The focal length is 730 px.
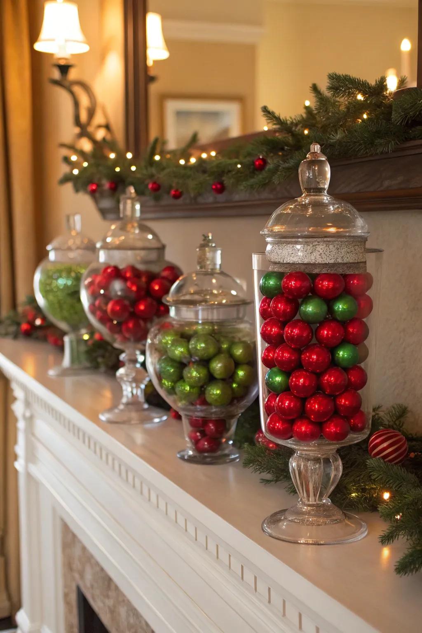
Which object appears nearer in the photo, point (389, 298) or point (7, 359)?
point (389, 298)

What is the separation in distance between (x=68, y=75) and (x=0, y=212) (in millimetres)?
589

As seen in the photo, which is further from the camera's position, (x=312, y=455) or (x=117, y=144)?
(x=117, y=144)

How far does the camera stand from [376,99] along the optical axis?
0.92m

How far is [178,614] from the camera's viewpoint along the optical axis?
3.64ft

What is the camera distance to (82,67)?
2395 mm

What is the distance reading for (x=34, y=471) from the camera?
197cm

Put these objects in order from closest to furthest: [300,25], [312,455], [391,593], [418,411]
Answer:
[391,593] < [312,455] < [418,411] < [300,25]

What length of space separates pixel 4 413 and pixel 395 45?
86.8 inches

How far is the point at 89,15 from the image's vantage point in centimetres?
227

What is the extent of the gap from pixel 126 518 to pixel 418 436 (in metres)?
0.55

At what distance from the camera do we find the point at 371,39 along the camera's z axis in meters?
1.07

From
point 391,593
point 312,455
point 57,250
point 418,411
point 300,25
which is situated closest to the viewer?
point 391,593

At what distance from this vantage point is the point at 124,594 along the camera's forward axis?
1434 millimetres

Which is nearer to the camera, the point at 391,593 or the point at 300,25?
the point at 391,593

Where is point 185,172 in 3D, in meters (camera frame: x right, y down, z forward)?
(-0.05, -0.28, 1.44)

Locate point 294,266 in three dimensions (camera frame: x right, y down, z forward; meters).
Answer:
(0.09, -0.05, 0.75)

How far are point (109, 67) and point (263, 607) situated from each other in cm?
171

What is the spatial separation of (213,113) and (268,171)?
1.72 ft

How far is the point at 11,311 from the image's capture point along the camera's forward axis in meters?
2.46

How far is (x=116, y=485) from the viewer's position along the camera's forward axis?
131 cm

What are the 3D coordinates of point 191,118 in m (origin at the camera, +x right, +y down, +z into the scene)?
(-0.04, -0.44, 1.62)

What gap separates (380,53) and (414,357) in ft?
1.43
